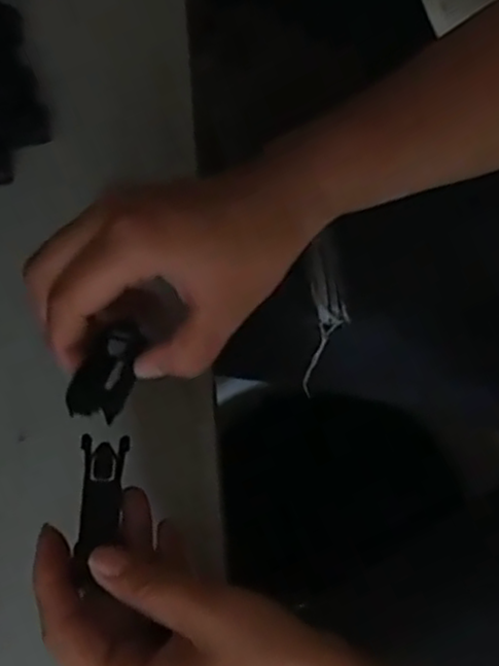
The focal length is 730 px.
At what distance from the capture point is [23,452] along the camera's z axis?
36.3 cm

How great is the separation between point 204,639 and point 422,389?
0.286 meters

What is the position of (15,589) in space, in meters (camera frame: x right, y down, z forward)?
(-0.111, 0.123, 0.341)

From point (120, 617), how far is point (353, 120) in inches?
8.90

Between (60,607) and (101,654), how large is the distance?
0.026 metres

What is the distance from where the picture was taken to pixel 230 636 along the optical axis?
0.244m

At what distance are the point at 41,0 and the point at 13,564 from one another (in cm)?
32.7

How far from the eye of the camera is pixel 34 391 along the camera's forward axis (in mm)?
374

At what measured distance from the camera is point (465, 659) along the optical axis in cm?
40.7

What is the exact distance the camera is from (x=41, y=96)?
1.426 feet

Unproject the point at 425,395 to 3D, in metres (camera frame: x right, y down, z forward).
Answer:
(0.120, 0.044, 0.488)

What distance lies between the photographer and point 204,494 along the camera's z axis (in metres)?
0.343

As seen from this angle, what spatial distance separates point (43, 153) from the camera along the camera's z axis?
1.385 ft

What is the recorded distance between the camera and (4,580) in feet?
1.127

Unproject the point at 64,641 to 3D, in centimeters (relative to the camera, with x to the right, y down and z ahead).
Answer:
(-6.7, 11.3, 25.7)

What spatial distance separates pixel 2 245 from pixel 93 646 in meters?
0.233

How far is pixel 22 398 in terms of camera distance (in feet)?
1.227
